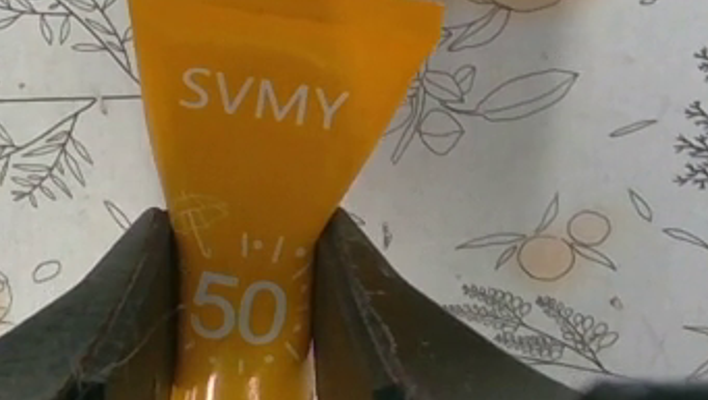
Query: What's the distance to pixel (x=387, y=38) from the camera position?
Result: about 12.6 cm
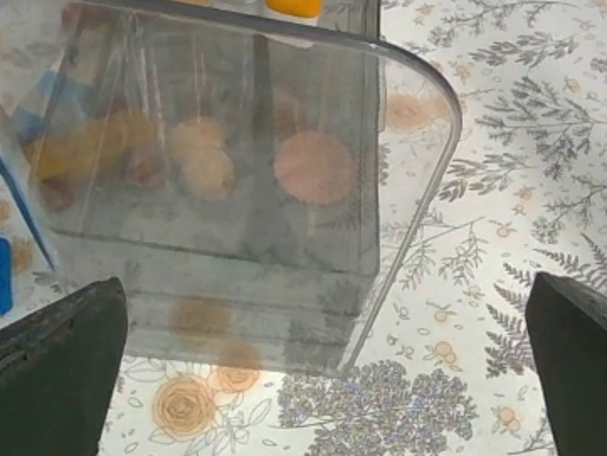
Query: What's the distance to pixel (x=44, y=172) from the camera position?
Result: about 28.2 cm
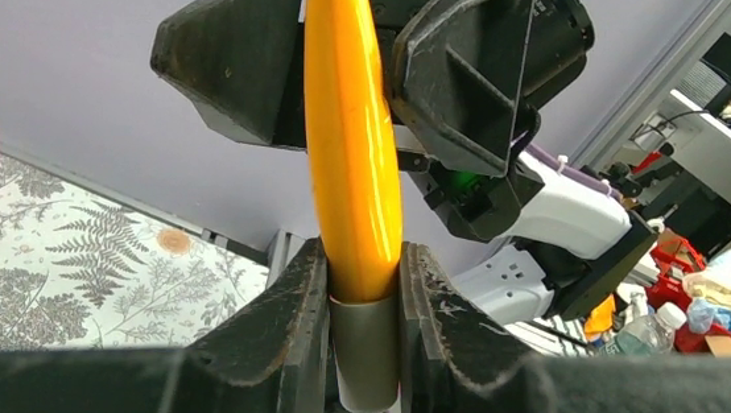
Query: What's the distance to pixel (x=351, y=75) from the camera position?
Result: about 11.9 cm
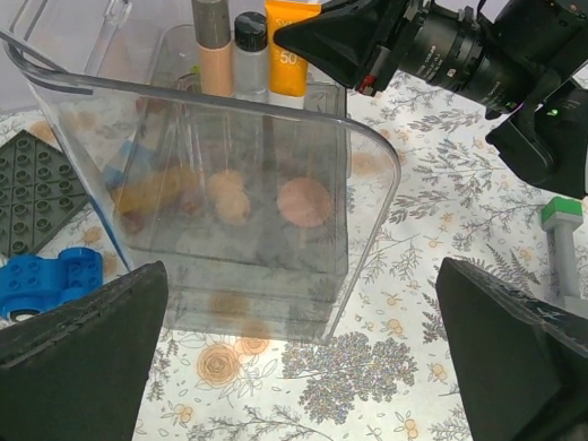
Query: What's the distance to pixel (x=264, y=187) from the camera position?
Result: about 24.9 cm
